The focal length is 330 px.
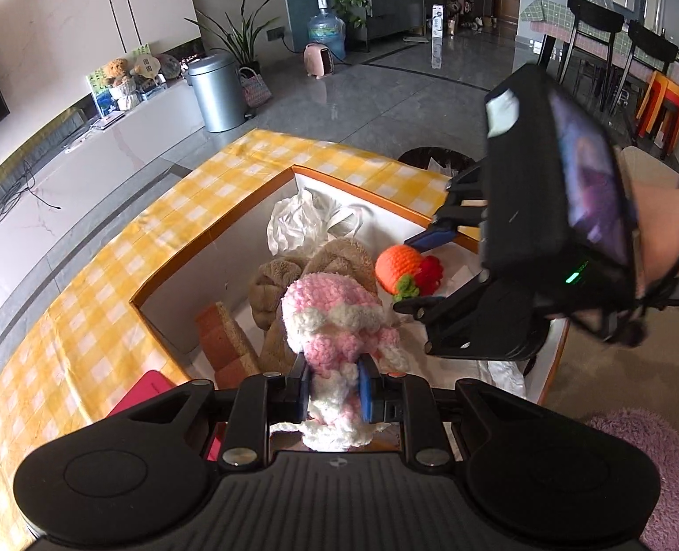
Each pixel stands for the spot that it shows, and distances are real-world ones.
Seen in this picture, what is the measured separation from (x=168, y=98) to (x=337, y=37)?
1410 mm

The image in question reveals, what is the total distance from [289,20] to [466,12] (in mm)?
3130

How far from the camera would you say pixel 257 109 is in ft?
5.486

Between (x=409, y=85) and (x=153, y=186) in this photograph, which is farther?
(x=409, y=85)

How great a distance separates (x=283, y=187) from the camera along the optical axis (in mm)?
328

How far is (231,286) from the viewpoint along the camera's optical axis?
0.318 m

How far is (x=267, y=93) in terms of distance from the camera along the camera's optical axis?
66.36 inches

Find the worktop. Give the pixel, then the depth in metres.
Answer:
(116, 262), 0.393 metres

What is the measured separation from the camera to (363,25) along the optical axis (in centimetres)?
210.1

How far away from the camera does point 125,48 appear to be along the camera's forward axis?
3.788ft

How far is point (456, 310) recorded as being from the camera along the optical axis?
0.166 metres

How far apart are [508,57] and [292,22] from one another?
1984mm

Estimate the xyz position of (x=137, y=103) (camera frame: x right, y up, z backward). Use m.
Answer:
(-1.041, 0.898, -1.292)

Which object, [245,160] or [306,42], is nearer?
[245,160]

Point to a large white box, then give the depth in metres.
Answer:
(230, 235), 0.299 metres

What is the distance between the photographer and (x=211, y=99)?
1.397 meters

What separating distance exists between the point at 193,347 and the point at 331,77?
2.131 meters

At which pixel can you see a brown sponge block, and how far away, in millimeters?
(224, 337), 225 millimeters

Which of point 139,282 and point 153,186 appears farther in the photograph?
point 153,186

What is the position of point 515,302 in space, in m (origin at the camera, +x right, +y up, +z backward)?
(0.075, -0.011, -0.125)
